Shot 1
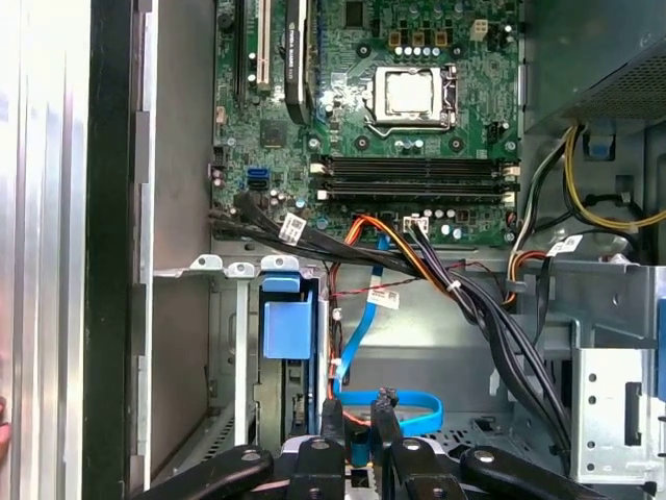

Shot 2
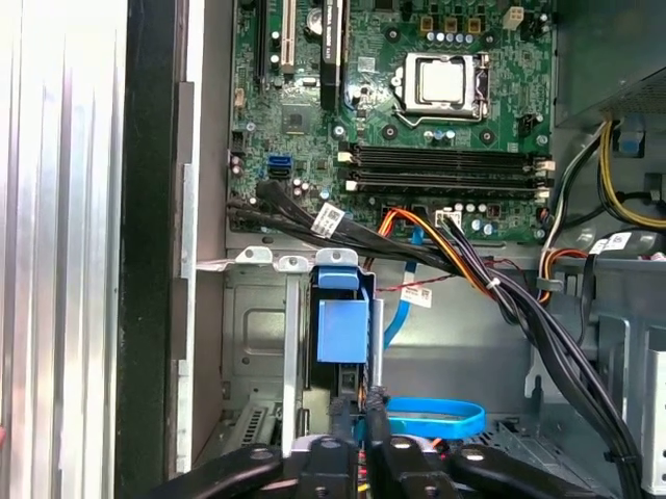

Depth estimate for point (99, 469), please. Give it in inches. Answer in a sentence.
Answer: The depth of point (99, 469) is 12.9 in.
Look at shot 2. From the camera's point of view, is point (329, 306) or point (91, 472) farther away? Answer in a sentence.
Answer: Comparing how far point (91, 472) and point (329, 306) are from the camera, the farther is point (91, 472).
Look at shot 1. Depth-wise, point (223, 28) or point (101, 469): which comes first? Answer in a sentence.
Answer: In the depth comparison of point (223, 28) and point (101, 469), the closer one is point (101, 469).
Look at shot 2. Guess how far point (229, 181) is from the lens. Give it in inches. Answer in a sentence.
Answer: The depth of point (229, 181) is 12.0 in.
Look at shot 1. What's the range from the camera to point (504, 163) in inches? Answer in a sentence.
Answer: Point (504, 163) is at a depth of 12.4 in.
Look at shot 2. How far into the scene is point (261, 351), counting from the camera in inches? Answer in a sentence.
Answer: Point (261, 351) is at a depth of 12.7 in.
